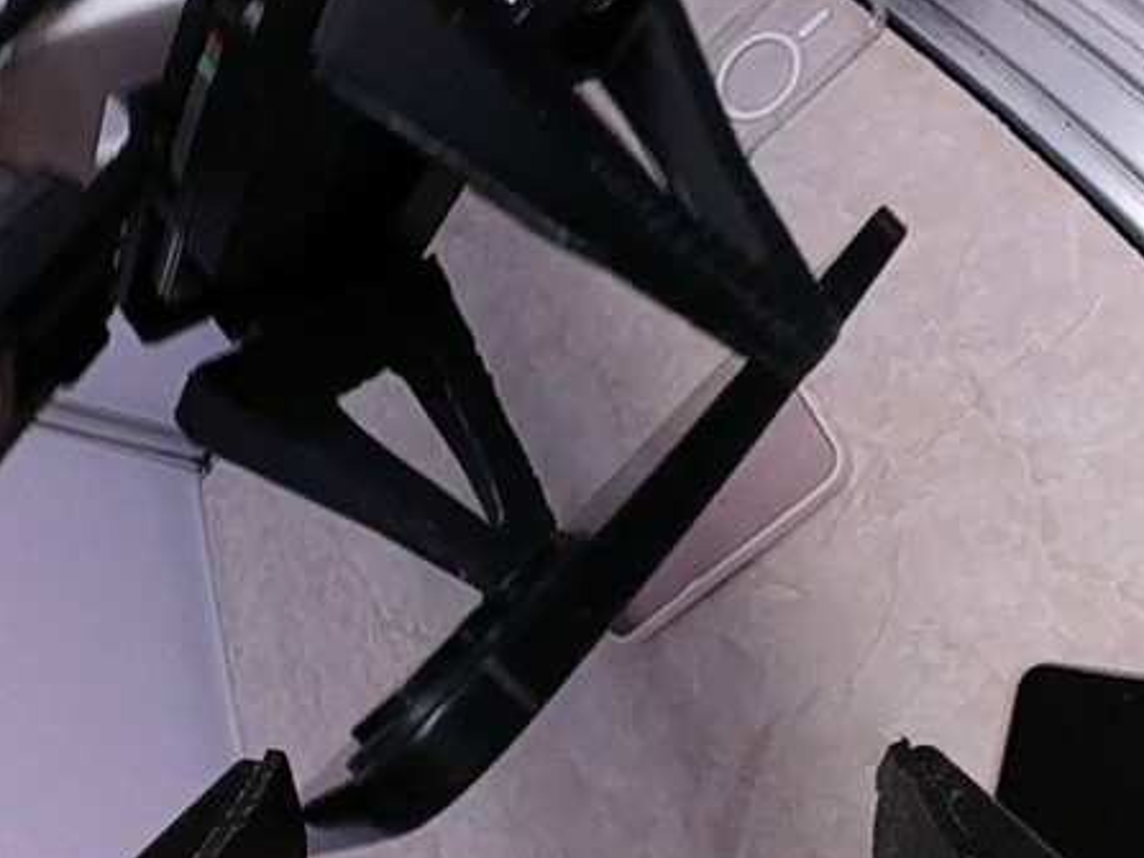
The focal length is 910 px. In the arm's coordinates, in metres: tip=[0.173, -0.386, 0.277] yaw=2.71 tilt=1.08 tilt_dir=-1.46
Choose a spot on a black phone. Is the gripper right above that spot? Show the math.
Black phone: at (1096, 759)
Going straight down, the gripper lands at: (584, 805)
Error right in the image ~ -0.004 m
Error up in the image ~ -0.022 m (measured in the arm's xy plane; from this camera angle, the point appears above the landing spot)
Image right, in the arm's axes = (cos(yaw), sin(yaw)) = (cos(2.71), sin(2.71)) = (-0.908, 0.418)
Image up, in the arm's axes = (-sin(yaw), cos(yaw)) = (-0.418, -0.908)
Move = error right * image right + error up * image up = -0.004 * (-0.908, 0.418) + (-0.022) * (-0.418, -0.908) = (0.013, 0.018) m
New position = tip + move = (0.173, -0.386) + (0.013, 0.018) = (0.186, -0.368) m
Length of the move = sqrt(0.013**2 + 0.018**2) = 0.022 m
Lined up (within 0.02 m)? 0.022 >= 0.02, so no
